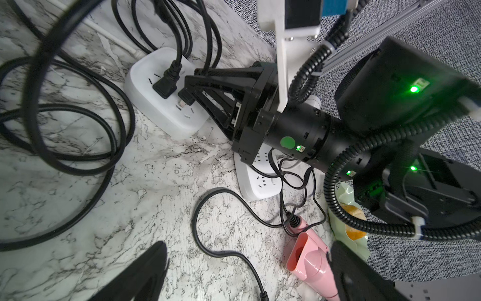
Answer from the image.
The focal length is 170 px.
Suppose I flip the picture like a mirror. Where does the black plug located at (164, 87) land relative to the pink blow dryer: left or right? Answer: right
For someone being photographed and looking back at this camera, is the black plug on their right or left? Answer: right
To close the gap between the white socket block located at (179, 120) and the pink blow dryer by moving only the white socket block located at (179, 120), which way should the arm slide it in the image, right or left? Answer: right
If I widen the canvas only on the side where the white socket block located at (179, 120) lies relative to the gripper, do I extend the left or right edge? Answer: left
